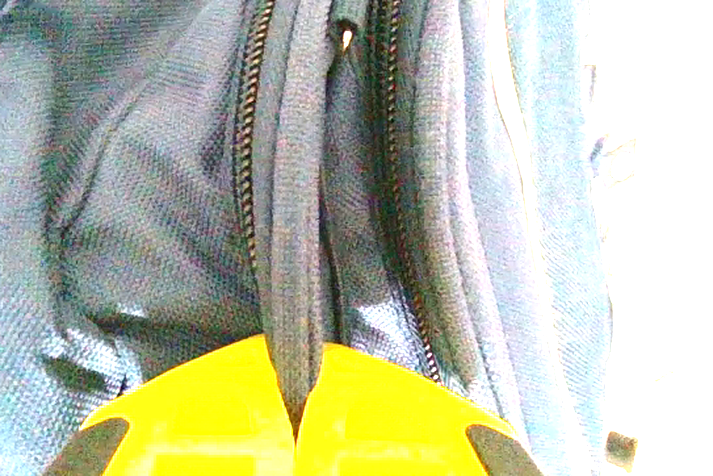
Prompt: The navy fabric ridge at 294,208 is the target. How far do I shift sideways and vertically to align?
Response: left: 0.0 inches, then up: 1.4 inches

